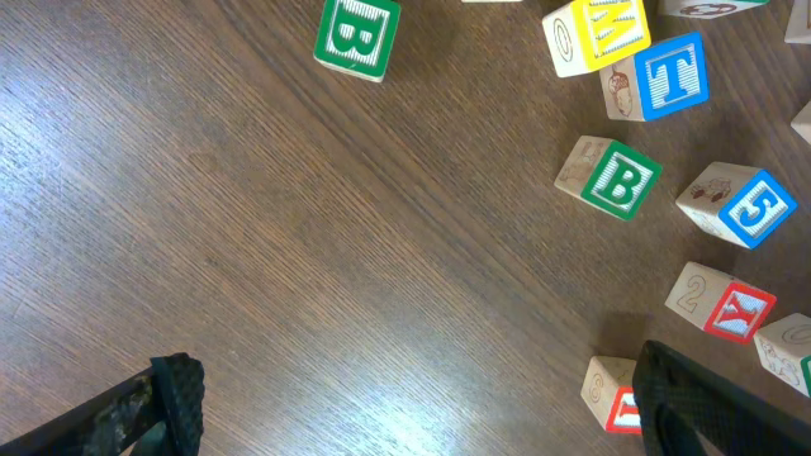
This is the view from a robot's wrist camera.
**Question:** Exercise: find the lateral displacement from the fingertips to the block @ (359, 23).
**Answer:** 0.7 in to the left

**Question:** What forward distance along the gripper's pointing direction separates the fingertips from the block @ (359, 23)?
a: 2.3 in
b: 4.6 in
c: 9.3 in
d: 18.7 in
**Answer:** b

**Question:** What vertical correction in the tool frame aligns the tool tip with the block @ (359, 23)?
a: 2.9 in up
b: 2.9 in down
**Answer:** a

